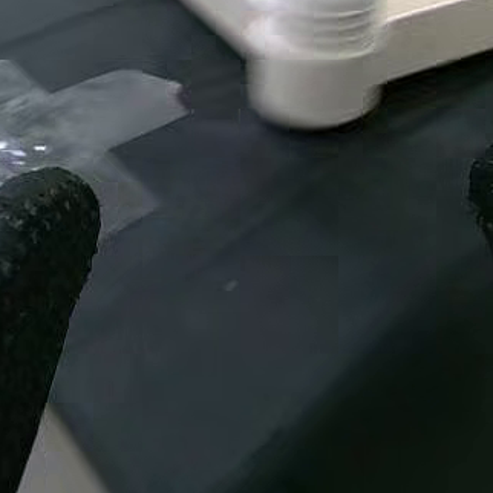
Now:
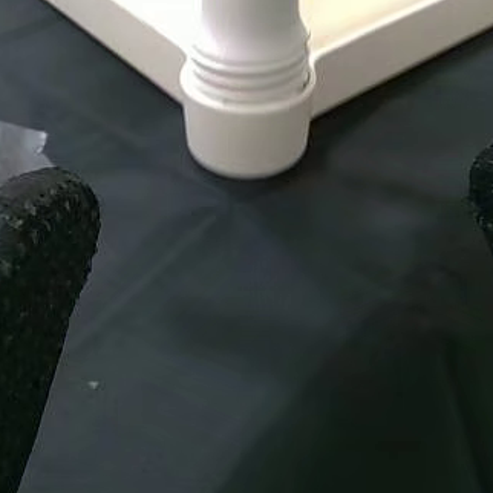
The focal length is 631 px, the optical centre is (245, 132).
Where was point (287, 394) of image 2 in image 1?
[397, 306]
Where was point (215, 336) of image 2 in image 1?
[333, 255]
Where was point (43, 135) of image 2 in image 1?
[175, 85]
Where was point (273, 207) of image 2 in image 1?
[383, 158]
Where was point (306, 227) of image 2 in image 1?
[414, 176]
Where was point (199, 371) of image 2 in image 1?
[320, 280]
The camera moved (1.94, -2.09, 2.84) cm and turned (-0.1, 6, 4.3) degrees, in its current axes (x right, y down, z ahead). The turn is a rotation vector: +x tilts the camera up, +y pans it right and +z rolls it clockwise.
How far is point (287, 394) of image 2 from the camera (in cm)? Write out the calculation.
Same point in image 1: (397, 306)
Lens distortion: small
Without the rotation = (397, 306) rotated by (0.1, -6, -4.3) degrees = (341, 292)
Parallax in y = 292 - 394 = -102 px
Pixels from centre = 292 - 132 = 160 px
Depth = (focal length * move down - pixels from centre * move ahead) / parallax = (631 * (-2.09) - 160 * 2.84) / (-102) = (-1318.79 - 454.4) / (-102) = -1773.19 / (-102) = 17.4 cm
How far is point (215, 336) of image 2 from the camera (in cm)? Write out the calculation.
Same point in image 1: (333, 255)
Lens distortion: small
Without the rotation = (333, 255) rotated by (0.1, -6, -4.3) degrees = (275, 248)
Parallax in y = 248 - 336 = -88 px
Pixels from centre = 248 - 132 = 116 px
Depth = (focal length * move down - pixels from centre * move ahead) / parallax = (631 * (-2.09) - 116 * 2.84) / (-88) = (-1318.79 - 329.44) / (-88) = -1648.23 / (-88) = 18.7 cm
